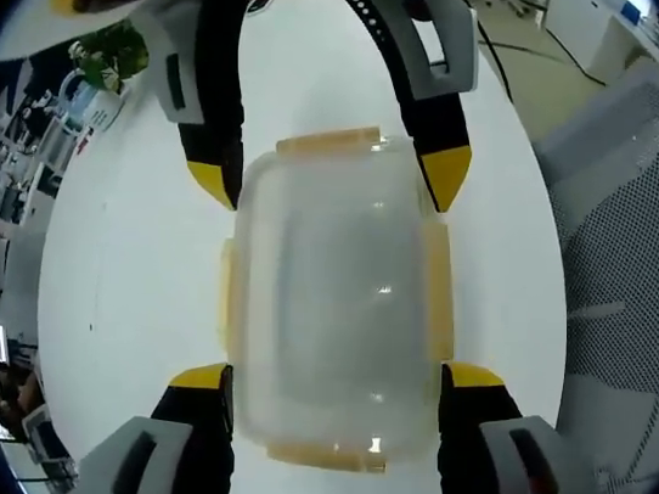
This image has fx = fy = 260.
Q1. If you measured from the camera, would the spot at column 305, row 110 or the spot at column 378, row 200 be closer?
A1. the spot at column 378, row 200

Q2. how far is the spot at column 395, row 230 from the spot at column 539, row 351 in real life
Spell it out.
A2. fifteen centimetres

Q3. Report the depth value at the spot at column 296, row 181. Spell it out.
A3. nineteen centimetres

Q4. I want to know how far the spot at column 395, row 230 is from the camera. Spell it out.
A4. seventeen centimetres

Q5. What depth does the camera see the spot at column 539, row 351 at? Spell it out.
A5. fourteen centimetres

Q6. Please tell me the depth of the spot at column 206, row 371 as seen from the camera. Spell it out.
A6. nine centimetres

Q7. Distance from the spot at column 296, row 181 to the spot at column 230, row 138? Spell it out.
A7. eight centimetres

Q8. In this picture, how far from the camera is the spot at column 230, row 138? Spell it out.
A8. eleven centimetres

